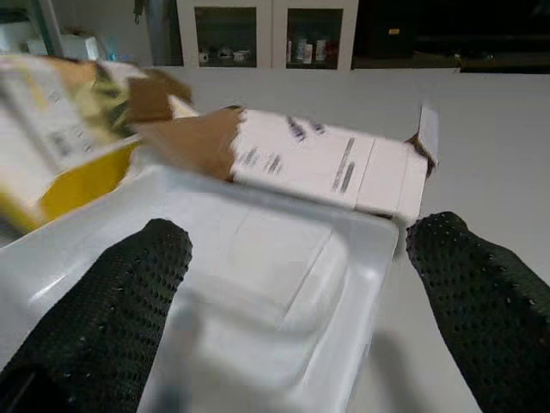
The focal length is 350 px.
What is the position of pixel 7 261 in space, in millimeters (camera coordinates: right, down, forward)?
(-119, 27, 154)

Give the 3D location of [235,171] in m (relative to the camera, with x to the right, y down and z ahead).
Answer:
(-0.022, -0.017, 0.193)

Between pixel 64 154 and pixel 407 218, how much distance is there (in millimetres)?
206

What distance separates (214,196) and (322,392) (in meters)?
0.107

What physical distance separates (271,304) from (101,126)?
18.7cm

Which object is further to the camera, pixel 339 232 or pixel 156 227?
pixel 339 232

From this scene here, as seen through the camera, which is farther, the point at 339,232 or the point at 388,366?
the point at 339,232

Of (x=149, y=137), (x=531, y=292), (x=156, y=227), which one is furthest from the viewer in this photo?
(x=149, y=137)

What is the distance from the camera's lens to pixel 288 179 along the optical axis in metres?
0.185

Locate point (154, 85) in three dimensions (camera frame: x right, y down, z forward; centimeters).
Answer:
(-8.6, -8.3, 24.8)

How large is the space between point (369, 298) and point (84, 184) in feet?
0.612

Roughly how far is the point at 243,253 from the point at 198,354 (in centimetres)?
4.4

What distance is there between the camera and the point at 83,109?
23.4 cm

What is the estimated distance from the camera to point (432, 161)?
21.1 cm

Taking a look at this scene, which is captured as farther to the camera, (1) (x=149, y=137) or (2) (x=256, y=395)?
(1) (x=149, y=137)

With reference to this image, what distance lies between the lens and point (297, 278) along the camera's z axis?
14.4 centimetres

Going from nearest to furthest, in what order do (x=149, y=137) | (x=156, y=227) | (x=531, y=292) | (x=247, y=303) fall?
1. (x=531, y=292)
2. (x=156, y=227)
3. (x=247, y=303)
4. (x=149, y=137)

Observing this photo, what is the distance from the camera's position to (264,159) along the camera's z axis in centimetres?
19.7

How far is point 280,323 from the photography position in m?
0.127

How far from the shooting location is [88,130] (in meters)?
0.233

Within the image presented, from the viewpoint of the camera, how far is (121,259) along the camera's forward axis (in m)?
0.073

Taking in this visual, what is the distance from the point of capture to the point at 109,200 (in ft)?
0.597

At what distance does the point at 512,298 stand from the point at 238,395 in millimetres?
83
